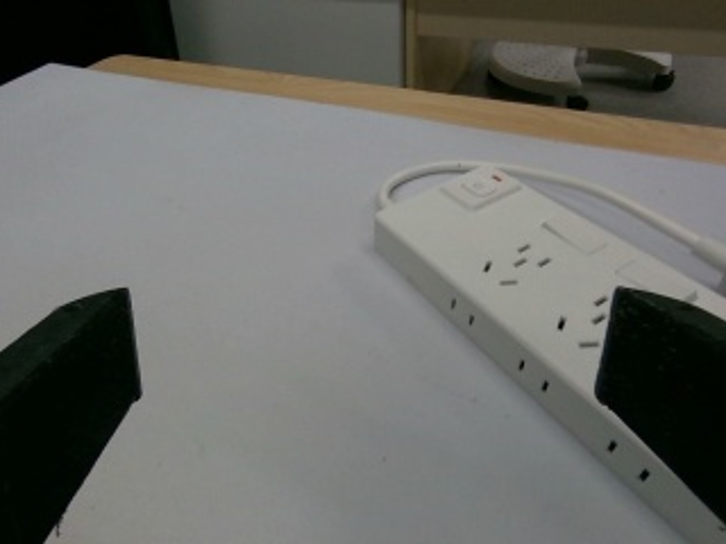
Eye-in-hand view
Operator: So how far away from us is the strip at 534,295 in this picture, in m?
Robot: 0.226 m
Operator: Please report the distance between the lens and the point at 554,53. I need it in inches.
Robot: 70.7 in
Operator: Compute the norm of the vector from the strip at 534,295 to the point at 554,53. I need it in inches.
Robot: 73.0 in
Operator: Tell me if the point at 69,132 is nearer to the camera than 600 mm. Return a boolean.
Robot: True
